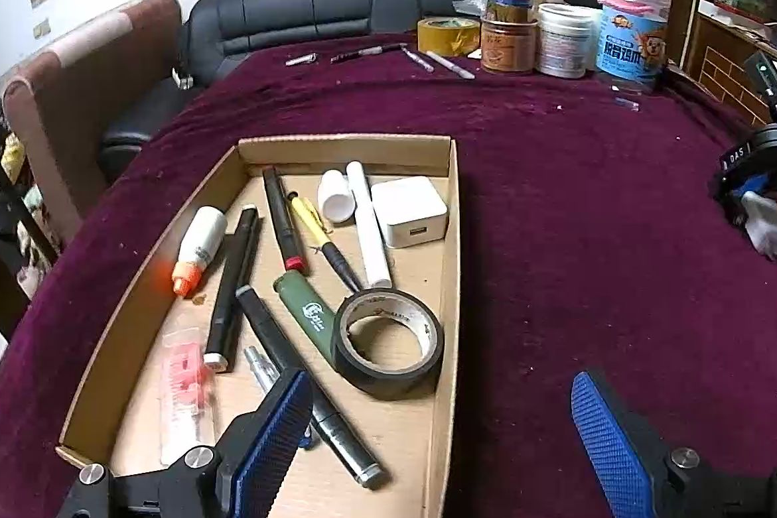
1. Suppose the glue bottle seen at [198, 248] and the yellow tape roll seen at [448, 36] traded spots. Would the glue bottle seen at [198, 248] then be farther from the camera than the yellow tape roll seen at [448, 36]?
Yes.
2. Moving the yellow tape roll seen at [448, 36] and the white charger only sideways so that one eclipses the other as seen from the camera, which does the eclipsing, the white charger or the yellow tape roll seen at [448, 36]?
The white charger.
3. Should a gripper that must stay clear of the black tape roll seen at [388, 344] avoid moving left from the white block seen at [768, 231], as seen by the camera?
Yes.
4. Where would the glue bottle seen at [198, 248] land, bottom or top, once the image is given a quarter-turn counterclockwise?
Bottom.
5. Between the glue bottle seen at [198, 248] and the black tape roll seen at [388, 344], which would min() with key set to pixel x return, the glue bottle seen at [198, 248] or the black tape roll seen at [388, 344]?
The glue bottle.
